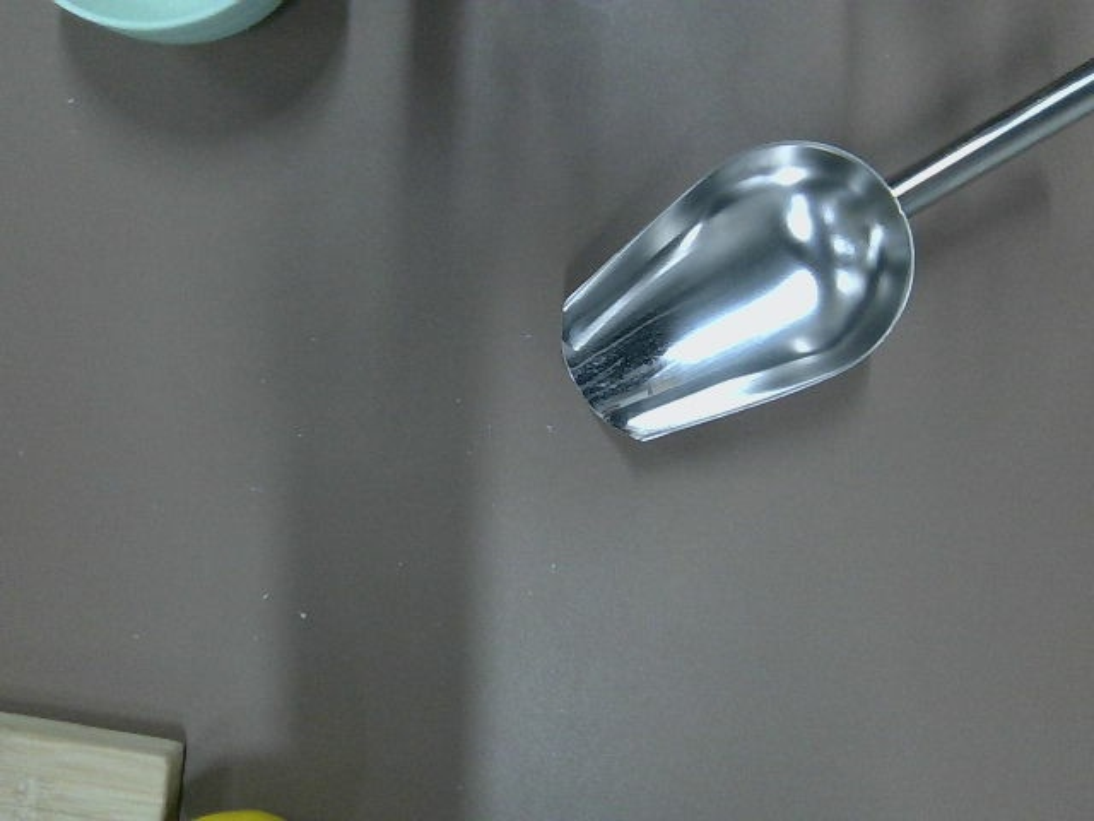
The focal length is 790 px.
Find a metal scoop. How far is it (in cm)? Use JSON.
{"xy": [770, 281], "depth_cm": 33.4}
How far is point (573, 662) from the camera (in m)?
0.36
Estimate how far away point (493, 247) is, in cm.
36.2
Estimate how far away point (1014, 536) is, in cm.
35.7
